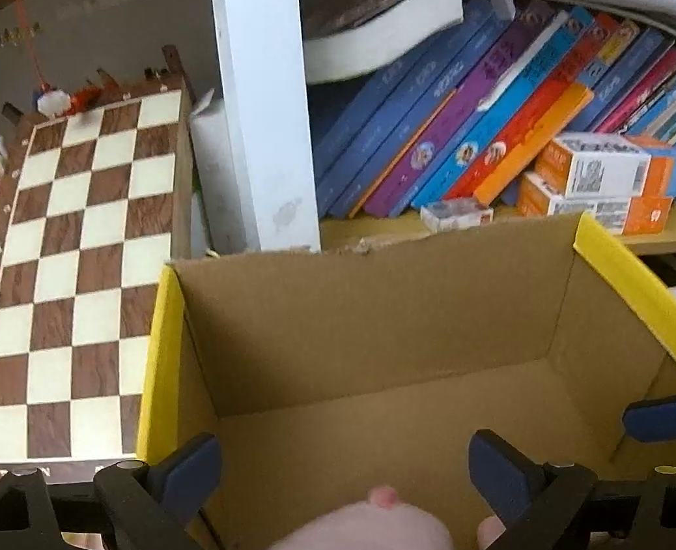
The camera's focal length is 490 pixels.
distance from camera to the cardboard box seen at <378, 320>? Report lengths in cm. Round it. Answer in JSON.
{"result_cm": 27}
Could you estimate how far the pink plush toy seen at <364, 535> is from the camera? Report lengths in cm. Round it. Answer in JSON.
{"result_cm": 17}
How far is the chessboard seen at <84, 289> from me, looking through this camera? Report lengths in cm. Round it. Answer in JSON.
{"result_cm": 25}
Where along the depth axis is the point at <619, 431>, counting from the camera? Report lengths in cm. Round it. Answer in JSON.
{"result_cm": 23}
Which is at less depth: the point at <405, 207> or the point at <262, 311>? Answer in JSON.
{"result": "point at <262, 311>"}
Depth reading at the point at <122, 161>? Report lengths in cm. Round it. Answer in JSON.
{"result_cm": 29}
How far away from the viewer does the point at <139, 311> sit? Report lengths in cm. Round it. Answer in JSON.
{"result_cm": 25}
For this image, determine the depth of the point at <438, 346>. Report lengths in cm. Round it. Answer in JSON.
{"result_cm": 29}
